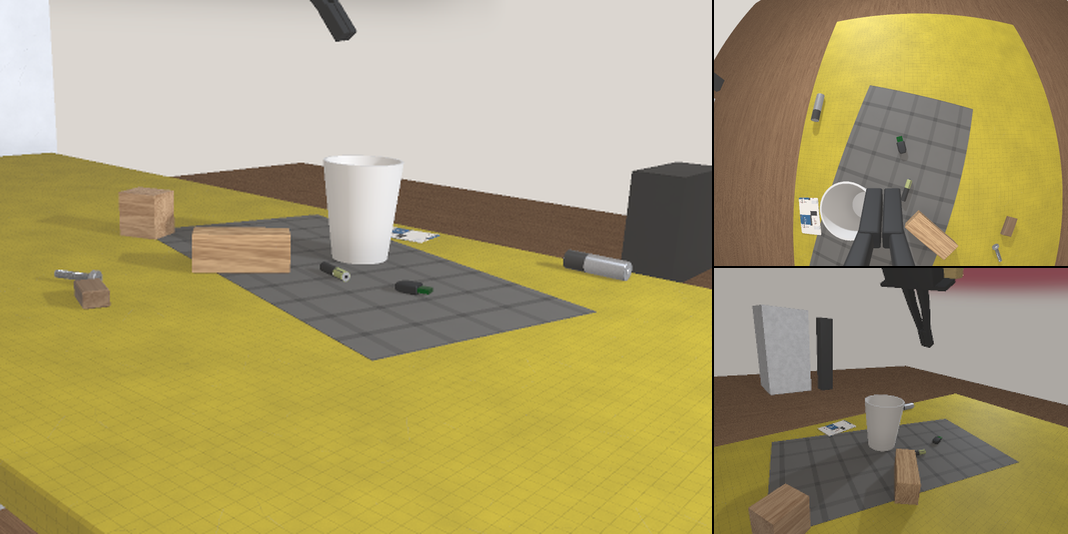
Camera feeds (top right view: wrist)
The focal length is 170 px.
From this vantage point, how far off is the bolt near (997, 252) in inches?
Approximately 9.7 inches.
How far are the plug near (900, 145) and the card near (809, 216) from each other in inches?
Close to 10.2 inches.
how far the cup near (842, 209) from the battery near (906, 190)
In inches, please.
That's roughly 4.9 inches.
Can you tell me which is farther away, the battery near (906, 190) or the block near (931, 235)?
The battery, by depth.
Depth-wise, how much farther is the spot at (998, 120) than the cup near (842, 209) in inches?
Around 2.4 inches, I think.
